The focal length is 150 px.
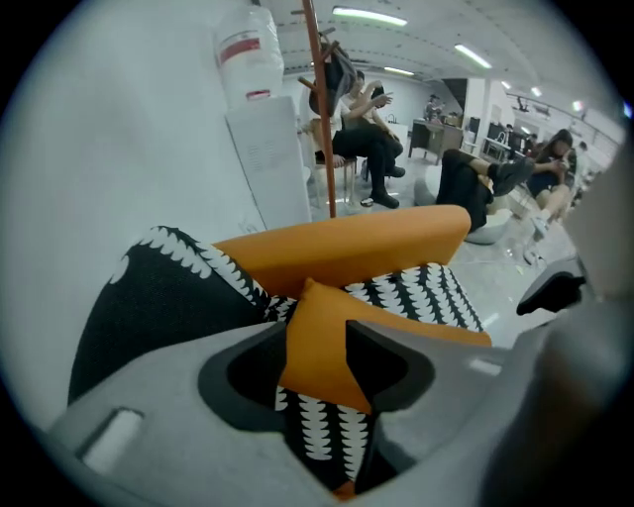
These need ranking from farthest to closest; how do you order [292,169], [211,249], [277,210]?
[277,210] > [292,169] > [211,249]

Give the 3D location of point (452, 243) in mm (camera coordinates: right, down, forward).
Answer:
(334, -18, 295)

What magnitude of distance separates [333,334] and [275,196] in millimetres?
724

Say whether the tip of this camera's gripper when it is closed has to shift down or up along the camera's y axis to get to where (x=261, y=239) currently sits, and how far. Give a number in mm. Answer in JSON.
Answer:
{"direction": "up", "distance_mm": 75}

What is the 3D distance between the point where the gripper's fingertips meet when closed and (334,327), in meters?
0.09

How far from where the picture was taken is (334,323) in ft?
0.63

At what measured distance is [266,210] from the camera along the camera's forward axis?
31.20 inches

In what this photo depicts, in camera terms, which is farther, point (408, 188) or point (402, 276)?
point (408, 188)

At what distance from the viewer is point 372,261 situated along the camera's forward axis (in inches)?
11.74

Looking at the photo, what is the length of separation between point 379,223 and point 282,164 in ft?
1.86

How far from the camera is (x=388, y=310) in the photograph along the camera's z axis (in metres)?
0.29

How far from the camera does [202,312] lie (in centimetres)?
17.9

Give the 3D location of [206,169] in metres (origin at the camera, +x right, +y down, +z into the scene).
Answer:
(-0.326, -0.238, 0.351)

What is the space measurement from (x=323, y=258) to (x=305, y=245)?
42mm

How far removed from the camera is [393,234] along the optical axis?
0.890 ft

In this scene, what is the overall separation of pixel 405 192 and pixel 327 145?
1488 millimetres

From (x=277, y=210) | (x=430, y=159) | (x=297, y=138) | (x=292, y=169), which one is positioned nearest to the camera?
(x=297, y=138)

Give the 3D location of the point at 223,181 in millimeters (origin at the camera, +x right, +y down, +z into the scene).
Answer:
(-327, -240, 446)

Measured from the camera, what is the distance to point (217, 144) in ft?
1.31

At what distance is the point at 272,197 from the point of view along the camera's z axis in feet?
2.44

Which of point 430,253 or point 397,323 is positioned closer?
point 397,323

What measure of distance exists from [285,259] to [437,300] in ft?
1.15

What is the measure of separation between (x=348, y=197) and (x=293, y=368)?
1453mm

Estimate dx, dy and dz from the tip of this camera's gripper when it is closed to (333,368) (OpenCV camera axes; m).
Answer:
(0.011, 0.089, 0.041)

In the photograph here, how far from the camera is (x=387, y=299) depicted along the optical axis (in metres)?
0.30

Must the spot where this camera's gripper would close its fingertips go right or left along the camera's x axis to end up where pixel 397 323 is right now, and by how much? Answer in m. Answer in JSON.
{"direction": "right", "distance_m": 0.108}

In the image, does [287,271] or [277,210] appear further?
[277,210]
